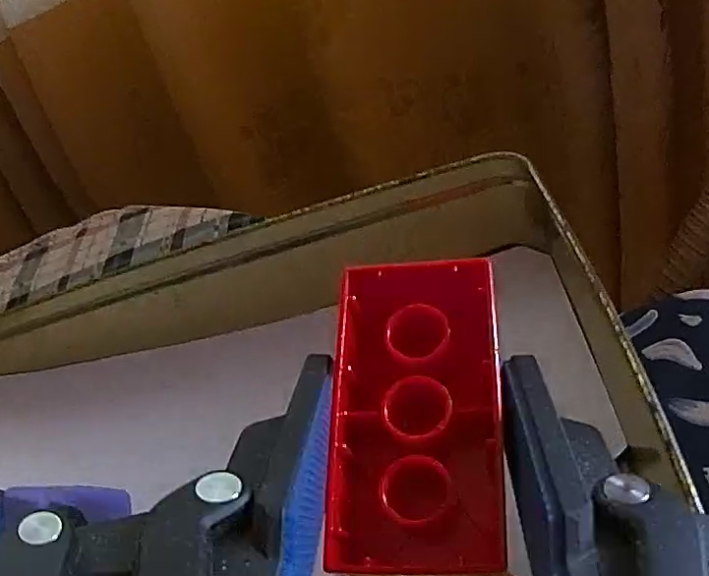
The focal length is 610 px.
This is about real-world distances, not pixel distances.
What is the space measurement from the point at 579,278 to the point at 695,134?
25.6 centimetres

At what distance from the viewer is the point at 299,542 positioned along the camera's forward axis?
0.273ft

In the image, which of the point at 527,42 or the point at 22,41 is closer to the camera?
the point at 527,42

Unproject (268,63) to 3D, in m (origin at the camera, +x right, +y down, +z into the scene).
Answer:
(-0.073, -0.181, 0.466)

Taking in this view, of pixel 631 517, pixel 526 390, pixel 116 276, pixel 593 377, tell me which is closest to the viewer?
pixel 631 517

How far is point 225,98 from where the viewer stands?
0.476 m

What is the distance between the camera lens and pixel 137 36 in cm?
48.9

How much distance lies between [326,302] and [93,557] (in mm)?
164

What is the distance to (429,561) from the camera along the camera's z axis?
0.100 meters

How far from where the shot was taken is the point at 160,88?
0.522 m

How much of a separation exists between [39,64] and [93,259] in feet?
0.908

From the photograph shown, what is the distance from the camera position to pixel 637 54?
12.54 inches

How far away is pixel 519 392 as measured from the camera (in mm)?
102

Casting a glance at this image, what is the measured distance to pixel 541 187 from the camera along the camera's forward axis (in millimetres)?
173

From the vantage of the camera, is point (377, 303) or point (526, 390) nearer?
point (526, 390)

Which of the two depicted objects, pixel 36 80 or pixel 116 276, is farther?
pixel 36 80

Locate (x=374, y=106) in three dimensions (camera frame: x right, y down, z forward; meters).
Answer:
(0.014, -0.137, 0.444)

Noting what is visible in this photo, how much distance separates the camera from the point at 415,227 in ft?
0.687

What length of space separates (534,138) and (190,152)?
32.2 centimetres

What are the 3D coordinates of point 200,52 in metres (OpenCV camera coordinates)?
(-0.127, -0.185, 0.448)

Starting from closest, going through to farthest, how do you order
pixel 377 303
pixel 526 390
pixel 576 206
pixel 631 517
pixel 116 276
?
pixel 631 517
pixel 526 390
pixel 377 303
pixel 116 276
pixel 576 206

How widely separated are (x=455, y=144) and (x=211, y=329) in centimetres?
30.3

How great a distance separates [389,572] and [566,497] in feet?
0.133
